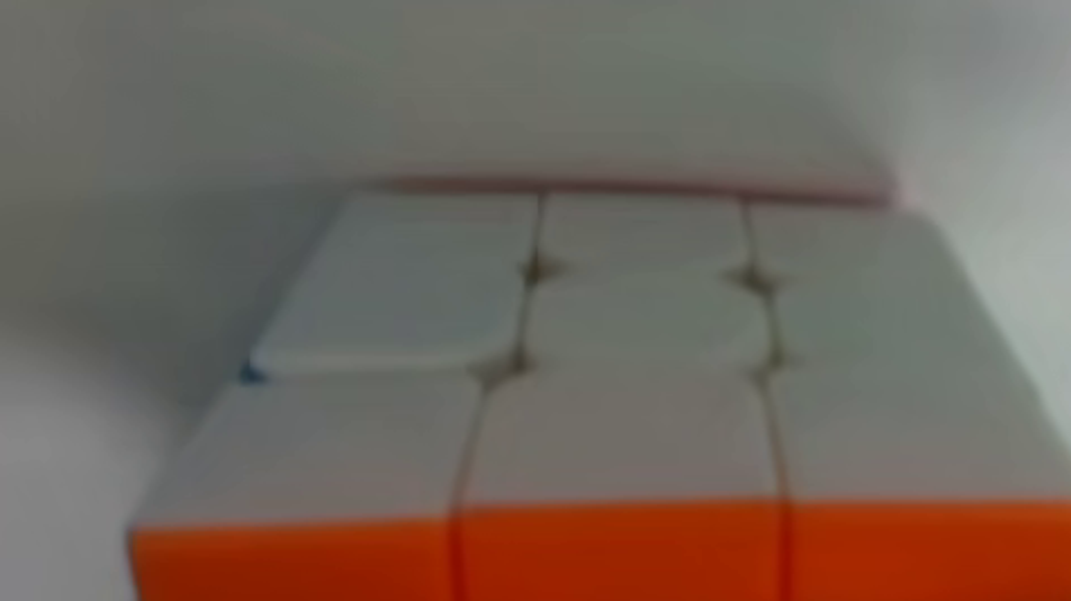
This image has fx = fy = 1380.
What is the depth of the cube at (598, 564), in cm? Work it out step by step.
Actual size ≈ 2.0 cm
Opposite edges: (464, 564), (779, 564)
Apparent size = 779 - 464 = 315 px
Depth = focal length * actual size / apparent size = 1380 * 2.0 / 315 = 8.8 cm
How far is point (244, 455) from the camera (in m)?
0.091
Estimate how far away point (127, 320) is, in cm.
14.4
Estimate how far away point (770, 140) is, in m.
0.138
